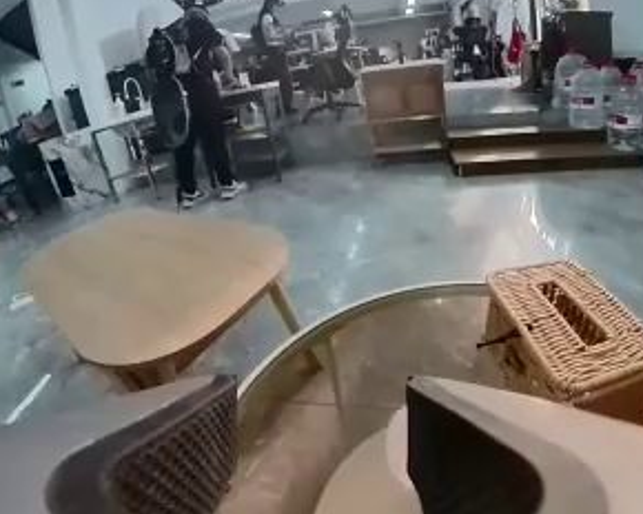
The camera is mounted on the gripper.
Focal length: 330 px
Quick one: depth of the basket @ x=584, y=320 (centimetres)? 31.0 cm.
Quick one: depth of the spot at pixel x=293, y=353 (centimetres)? 48.8 cm.
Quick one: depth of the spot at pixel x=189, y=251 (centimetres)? 81.1 cm.
